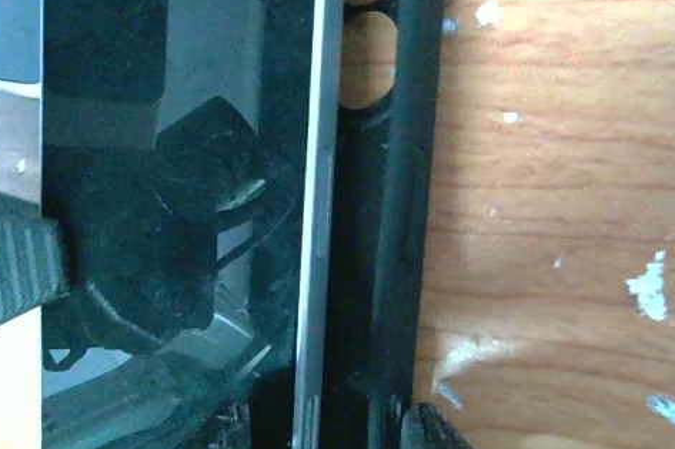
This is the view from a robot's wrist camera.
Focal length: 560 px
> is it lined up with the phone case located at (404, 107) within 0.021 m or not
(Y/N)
N.
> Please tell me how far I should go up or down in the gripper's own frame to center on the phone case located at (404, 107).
Up by 0.050 m.
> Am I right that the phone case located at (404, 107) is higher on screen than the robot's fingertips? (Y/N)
Y.
